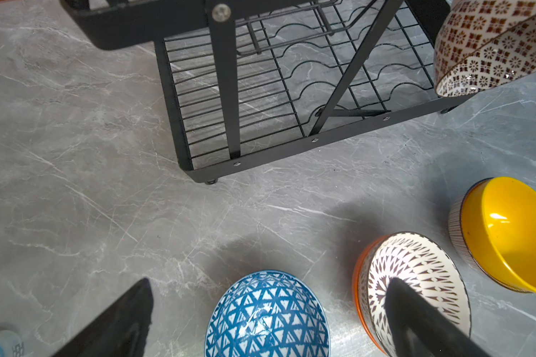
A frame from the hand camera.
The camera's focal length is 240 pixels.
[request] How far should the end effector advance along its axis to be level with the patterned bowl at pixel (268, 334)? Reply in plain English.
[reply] Around 0.090m to go.
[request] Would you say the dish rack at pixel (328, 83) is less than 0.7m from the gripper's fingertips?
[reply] yes
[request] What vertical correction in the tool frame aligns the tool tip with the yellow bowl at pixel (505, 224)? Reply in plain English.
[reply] You'd move 0.114m down.
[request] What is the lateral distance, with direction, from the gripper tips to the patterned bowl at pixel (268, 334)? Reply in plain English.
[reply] For the patterned bowl at pixel (268, 334): 0.004m left.
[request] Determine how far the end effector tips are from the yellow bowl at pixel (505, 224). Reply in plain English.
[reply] 0.345m, roughly.
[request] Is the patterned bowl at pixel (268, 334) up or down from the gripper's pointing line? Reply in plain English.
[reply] Shift down.
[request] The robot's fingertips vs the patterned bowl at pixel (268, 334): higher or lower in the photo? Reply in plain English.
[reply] The robot's fingertips are higher in the photo.
